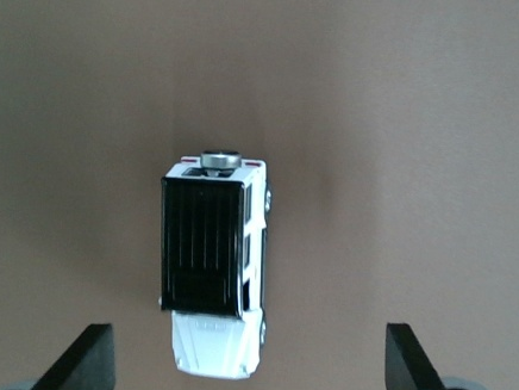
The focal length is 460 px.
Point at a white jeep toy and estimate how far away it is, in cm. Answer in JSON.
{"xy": [217, 193], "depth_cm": 22.7}
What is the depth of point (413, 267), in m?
0.264
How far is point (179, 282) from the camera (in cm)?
23.5
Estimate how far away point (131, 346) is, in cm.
29.5
